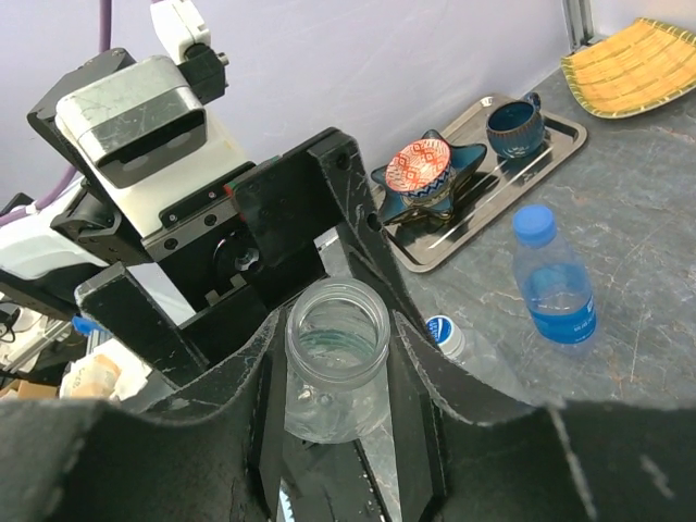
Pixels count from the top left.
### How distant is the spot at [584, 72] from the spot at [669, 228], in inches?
Approx. 12.9 in.

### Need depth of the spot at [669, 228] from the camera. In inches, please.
Approx. 19.9 in.

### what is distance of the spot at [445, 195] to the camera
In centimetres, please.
Approx. 68.7 cm.

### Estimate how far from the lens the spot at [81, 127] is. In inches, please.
Approx. 5.5 in.

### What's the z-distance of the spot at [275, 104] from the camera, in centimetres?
Approx. 70.3 cm.

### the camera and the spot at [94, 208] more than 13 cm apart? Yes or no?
Yes.

